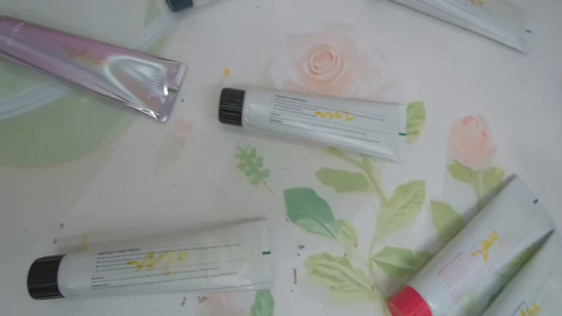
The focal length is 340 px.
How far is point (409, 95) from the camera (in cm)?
30.6
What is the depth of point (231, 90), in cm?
27.3
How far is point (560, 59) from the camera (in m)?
0.328
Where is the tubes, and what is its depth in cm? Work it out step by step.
Pixel: (310, 123)
Opposite edges: (218, 112), (406, 133)
Size in pixels = √((406 − 218)² + (133 − 112)²) = 189 px
True size ≈ 15.8 cm
Depth = focal length × true size ÷ size in pixels = 340 × 15.8 ÷ 189 = 28.4 cm
